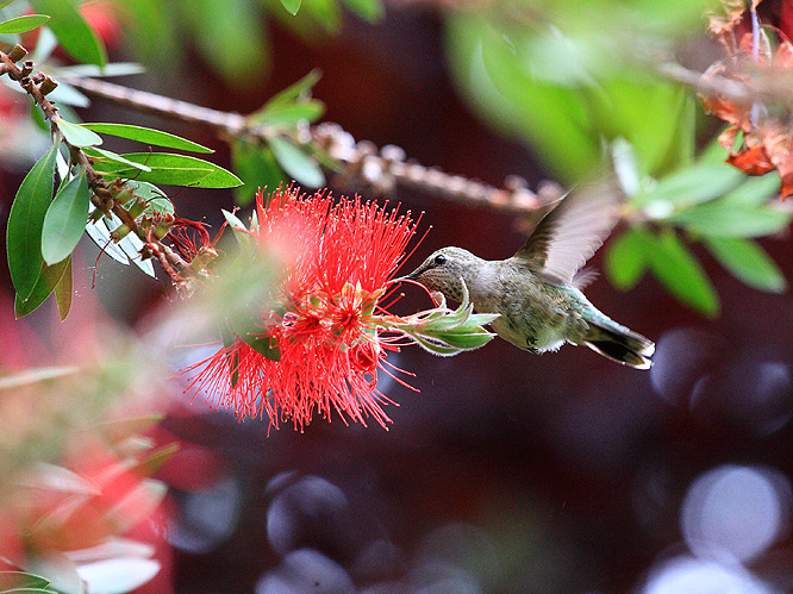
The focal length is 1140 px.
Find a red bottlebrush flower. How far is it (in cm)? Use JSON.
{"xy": [317, 314], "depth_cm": 33.8}
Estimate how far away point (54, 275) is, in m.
0.318
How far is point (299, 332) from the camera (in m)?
0.337
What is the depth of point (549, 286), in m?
0.471
